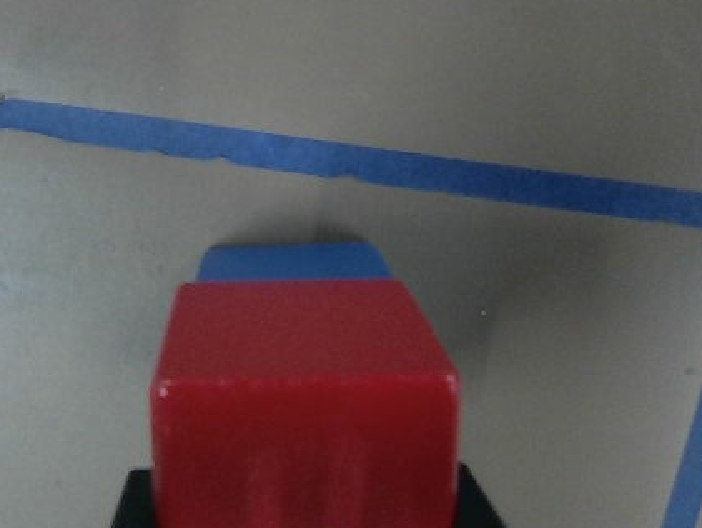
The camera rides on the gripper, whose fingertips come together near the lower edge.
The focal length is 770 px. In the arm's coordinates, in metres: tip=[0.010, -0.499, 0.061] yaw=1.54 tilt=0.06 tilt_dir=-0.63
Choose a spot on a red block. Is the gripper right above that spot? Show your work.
Red block: pixel (301, 445)
Spot straight below the gripper: (295, 509)
Error right in the picture ~ 0.000 m
Error up in the picture ~ 0.027 m
Picture right, in the arm's axes = (cos(yaw), sin(yaw)) = (cos(1.54), sin(1.54)) = (0.031, 1.000)
Picture up, in the arm's axes = (-sin(yaw), cos(yaw)) = (-1.000, 0.031)
Move = error right * picture right + error up * picture up = 0.000 * (0.031, 1.000) + 0.027 * (-1.000, 0.031) = (-0.027, 0.001) m
Goal = tip + move = (0.010, -0.499) + (-0.027, 0.001) = (-0.017, -0.498) m
Length of the move = sqrt((-0.027)**2 + 0.001**2) = 0.027 m
Lined up (within 0.02 m)? 0.027 >= 0.02, so no
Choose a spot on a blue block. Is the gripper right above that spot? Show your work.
Blue block: pixel (293, 262)
Spot straight below the gripper: (295, 509)
Error right in the picture ~ 0.002 m
Error up in the picture ~ 0.043 m
Picture right, in the arm's axes = (cos(yaw), sin(yaw)) = (cos(1.54), sin(1.54)) = (0.031, 1.000)
Picture up, in the arm's axes = (-sin(yaw), cos(yaw)) = (-1.000, 0.031)
Move = error right * picture right + error up * picture up = 0.002 * (0.031, 1.000) + 0.043 * (-1.000, 0.031) = (-0.043, 0.003) m
Goal = tip + move = (0.010, -0.499) + (-0.043, 0.003) = (-0.033, -0.496) m
Length of the move = sqrt((-0.043)**2 + 0.003**2) = 0.043 m
Lined up (within 0.02 m)? 0.043 >= 0.02, so no
